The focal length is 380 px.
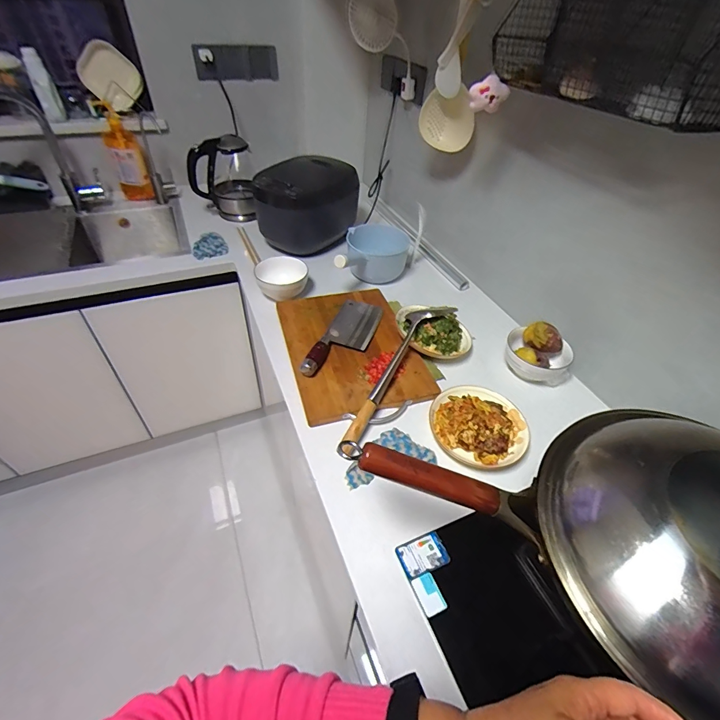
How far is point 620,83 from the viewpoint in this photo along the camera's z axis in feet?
1.95

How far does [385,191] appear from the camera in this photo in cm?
141.5

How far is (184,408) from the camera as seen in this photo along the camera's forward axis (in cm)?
138.2

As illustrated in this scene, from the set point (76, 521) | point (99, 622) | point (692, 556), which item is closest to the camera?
point (692, 556)

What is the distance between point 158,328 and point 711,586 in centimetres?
125.9

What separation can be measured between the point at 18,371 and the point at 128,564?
75.4cm

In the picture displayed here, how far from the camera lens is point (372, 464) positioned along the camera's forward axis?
1.316 feet

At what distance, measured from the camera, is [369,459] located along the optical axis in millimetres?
400

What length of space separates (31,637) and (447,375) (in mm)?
1496

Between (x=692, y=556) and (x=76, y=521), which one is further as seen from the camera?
(x=76, y=521)

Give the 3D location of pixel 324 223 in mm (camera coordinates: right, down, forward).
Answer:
(-102, -391, 1095)

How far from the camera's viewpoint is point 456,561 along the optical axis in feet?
2.03

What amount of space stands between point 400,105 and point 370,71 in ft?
0.85

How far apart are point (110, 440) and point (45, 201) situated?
79.9 centimetres

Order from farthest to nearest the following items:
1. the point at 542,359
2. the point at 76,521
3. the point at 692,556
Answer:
the point at 76,521
the point at 542,359
the point at 692,556

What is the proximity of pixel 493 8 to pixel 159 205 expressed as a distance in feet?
3.59

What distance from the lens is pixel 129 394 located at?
1.28m

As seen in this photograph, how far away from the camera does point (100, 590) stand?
1.28m

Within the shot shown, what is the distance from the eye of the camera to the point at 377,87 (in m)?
1.35

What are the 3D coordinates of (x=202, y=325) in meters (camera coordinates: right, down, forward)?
(-0.490, -0.108, 1.188)

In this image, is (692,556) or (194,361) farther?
(194,361)

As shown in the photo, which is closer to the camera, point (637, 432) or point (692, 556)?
point (692, 556)

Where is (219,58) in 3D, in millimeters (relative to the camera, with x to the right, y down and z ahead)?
(-476, -1019, 1290)
